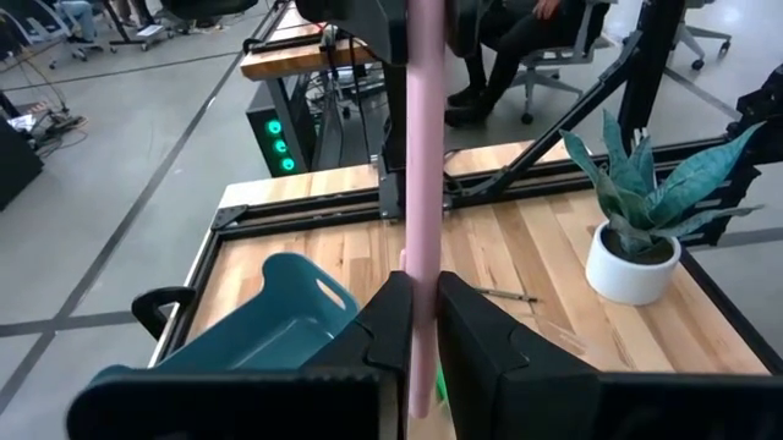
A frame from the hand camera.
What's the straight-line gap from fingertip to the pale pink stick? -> about 37 mm
